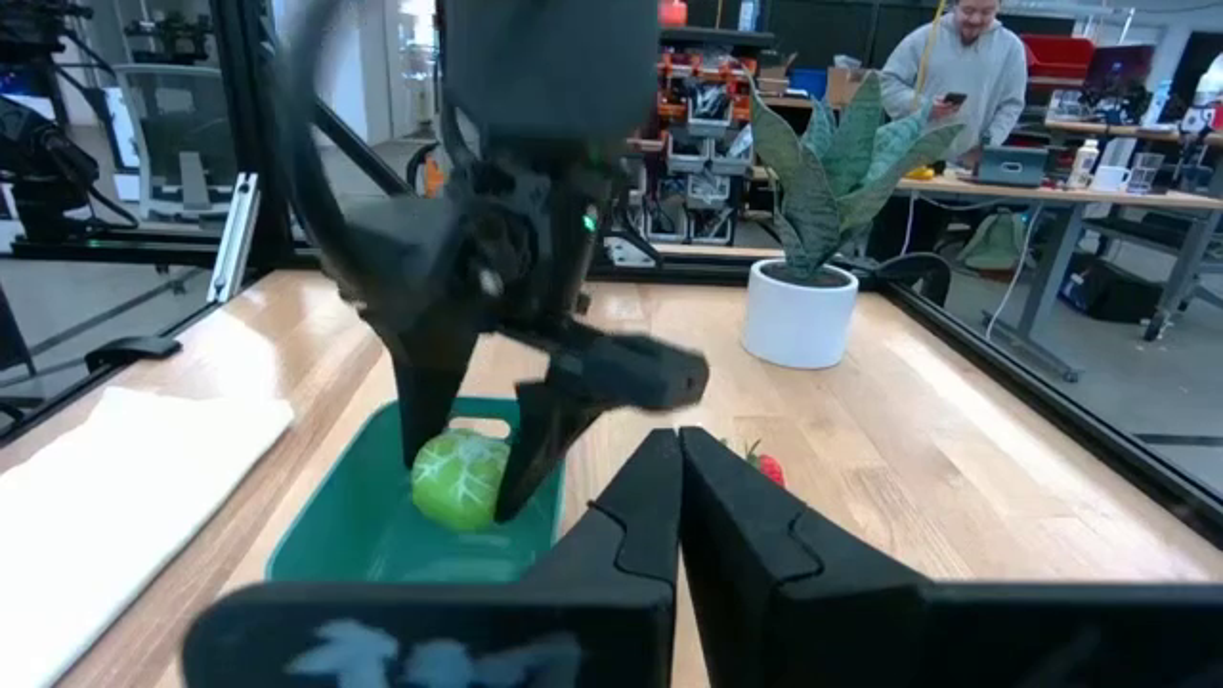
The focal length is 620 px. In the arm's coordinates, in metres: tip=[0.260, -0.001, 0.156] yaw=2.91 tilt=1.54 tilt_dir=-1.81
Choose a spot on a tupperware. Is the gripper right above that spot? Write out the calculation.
Tupperware: at (383, 526)
Spot straight below the gripper: below the picture
Gap right in the picture ≈ -0.124 m
Gap up in the picture ≈ 0.167 m
Picture right, in the arm's axes = (cos(yaw), sin(yaw)) = (cos(2.91), sin(2.91)) = (-0.973, 0.230)
Picture up, in the arm's axes = (-sin(yaw), cos(yaw)) = (-0.230, -0.973)
Move = gap right · picture right + gap up · picture up = -0.124 · (-0.973, 0.230) + 0.167 · (-0.230, -0.973) = (0.082, -0.191) m
New position = tip + move = (0.260, -0.001) + (0.082, -0.191) = (0.342, -0.192) m
Distance to move = √(0.082² + (-0.191)²) = 0.208 m
Lined up (within 0.02 m)? 0.208 ≥ 0.02, so no
